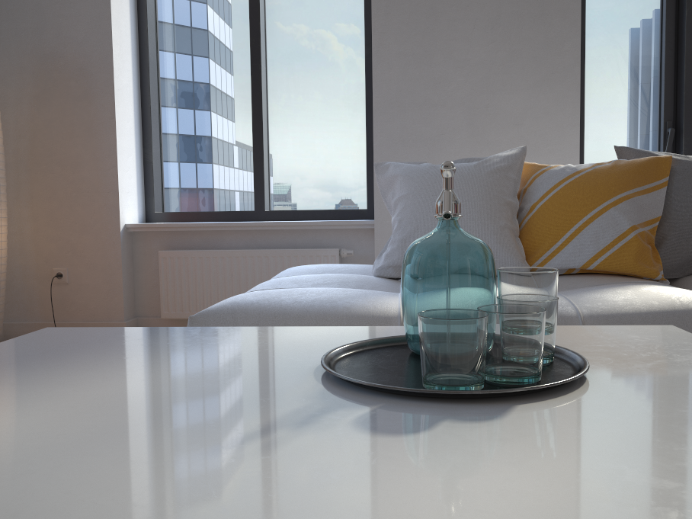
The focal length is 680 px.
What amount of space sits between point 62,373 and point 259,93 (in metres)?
3.04

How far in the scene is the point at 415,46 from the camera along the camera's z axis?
10.8ft

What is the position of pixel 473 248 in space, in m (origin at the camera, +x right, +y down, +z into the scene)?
(0.17, -0.01, 0.88)

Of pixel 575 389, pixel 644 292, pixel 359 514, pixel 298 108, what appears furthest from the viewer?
pixel 298 108

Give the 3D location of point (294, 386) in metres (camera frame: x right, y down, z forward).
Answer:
(-0.06, 0.14, 0.77)

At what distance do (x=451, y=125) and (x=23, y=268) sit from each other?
231cm

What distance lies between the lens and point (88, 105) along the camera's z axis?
3.45m

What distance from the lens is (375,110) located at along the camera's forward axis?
3328 mm

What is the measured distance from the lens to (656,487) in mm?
471

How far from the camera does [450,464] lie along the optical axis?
1.72 feet

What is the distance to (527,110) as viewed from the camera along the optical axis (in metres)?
3.26

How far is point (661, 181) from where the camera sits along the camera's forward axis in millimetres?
2171

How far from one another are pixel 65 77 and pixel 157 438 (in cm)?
330

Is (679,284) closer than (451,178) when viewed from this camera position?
No

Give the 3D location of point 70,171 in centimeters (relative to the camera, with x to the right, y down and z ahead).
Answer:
(-140, -45, 348)

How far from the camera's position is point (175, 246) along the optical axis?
3618mm

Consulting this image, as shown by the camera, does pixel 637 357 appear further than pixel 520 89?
No

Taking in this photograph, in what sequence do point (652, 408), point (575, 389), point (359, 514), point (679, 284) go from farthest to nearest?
point (679, 284)
point (575, 389)
point (652, 408)
point (359, 514)

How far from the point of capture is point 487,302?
0.88 meters

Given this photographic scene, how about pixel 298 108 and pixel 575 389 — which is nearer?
pixel 575 389

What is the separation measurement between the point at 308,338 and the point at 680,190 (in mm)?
1613

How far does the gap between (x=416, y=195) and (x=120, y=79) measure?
6.63 feet

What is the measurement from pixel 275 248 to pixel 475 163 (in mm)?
1537
